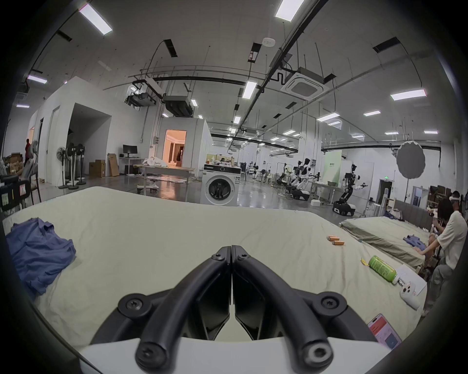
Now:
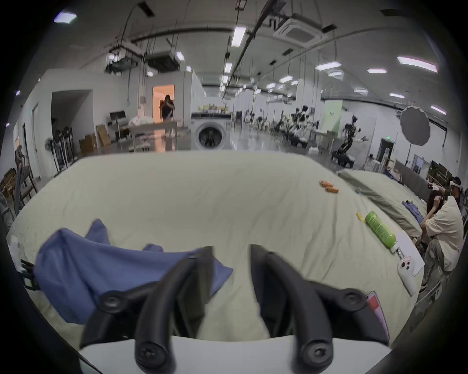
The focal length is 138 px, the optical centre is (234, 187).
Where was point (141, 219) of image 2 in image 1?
[177, 270]
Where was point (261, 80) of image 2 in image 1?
[265, 133]
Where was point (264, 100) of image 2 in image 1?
[267, 152]
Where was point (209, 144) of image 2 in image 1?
[217, 196]
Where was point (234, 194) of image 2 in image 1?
[259, 252]
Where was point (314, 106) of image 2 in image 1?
[315, 158]
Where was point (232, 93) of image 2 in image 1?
[238, 145]
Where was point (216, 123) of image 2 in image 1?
[227, 176]
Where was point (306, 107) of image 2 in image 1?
[307, 160]
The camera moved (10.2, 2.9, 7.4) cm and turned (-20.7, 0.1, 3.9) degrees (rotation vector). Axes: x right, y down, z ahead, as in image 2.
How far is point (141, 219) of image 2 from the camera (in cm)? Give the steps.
Same point in image 1: (177, 270)
Lens distortion: too large to triangulate
Depth ≈ 30.8 cm
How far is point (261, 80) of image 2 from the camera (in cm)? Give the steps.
Same point in image 1: (265, 133)
Lens distortion: too large to triangulate
Depth ≈ 665.3 cm
